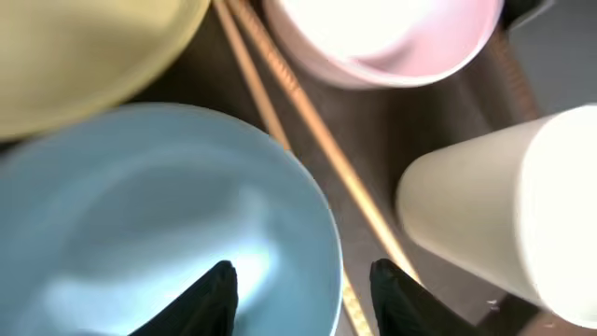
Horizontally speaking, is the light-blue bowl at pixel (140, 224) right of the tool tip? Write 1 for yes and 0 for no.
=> 0
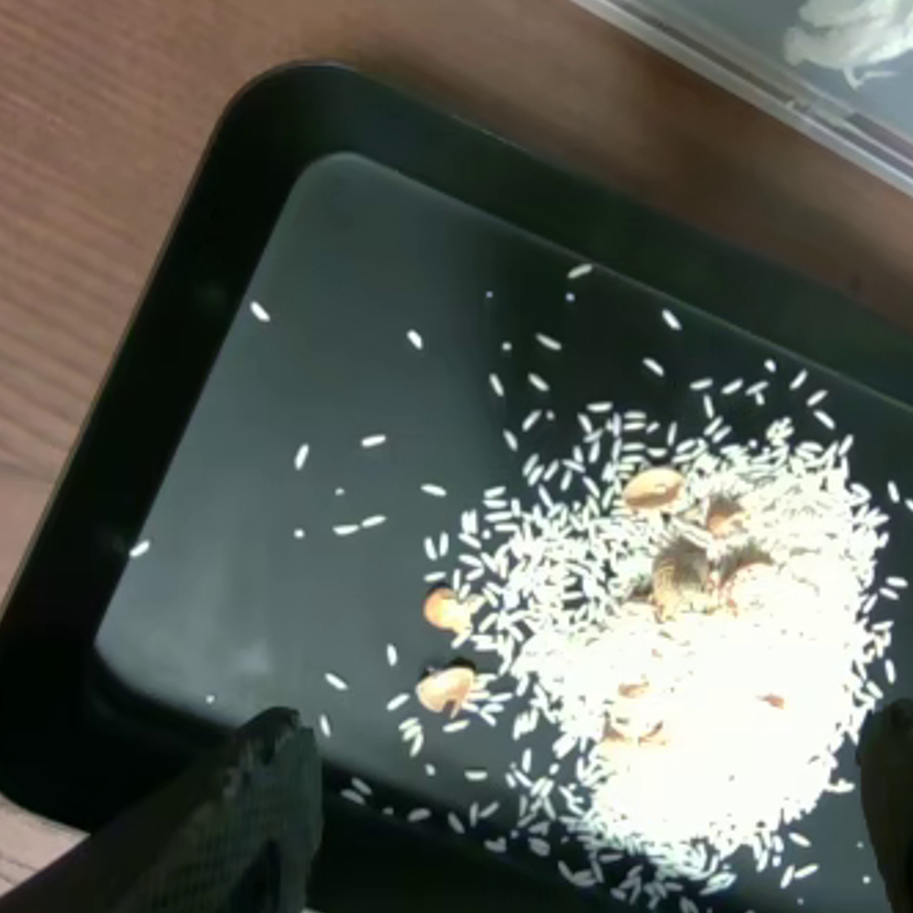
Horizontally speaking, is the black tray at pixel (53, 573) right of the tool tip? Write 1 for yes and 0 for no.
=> 0
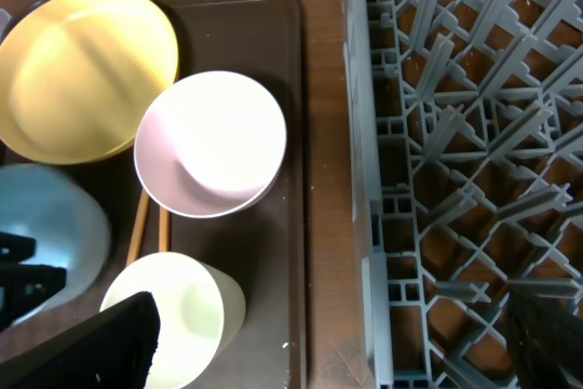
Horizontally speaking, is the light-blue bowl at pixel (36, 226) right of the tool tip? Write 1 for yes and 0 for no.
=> 0
